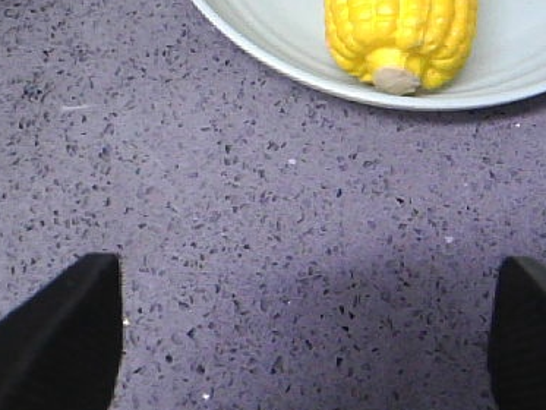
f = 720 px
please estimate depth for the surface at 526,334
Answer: 0.106 m
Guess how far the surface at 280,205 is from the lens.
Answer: 0.235 m
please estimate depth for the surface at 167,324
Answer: 0.225 m
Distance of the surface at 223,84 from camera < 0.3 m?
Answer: yes
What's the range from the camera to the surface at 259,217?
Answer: 0.234 m
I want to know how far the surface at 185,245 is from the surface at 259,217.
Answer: 0.025 m
